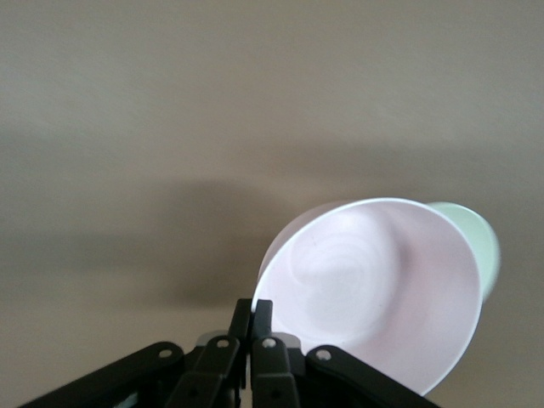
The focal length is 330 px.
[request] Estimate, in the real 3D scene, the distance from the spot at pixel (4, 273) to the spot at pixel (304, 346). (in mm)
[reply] 257 millimetres
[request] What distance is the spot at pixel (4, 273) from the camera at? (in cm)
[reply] 27.2 centimetres
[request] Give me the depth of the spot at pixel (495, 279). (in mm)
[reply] 334 millimetres
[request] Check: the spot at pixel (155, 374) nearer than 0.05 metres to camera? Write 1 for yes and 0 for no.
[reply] 0
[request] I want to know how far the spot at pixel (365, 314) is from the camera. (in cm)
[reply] 19.4 centimetres
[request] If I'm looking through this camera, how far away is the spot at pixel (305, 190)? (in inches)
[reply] 11.4 inches
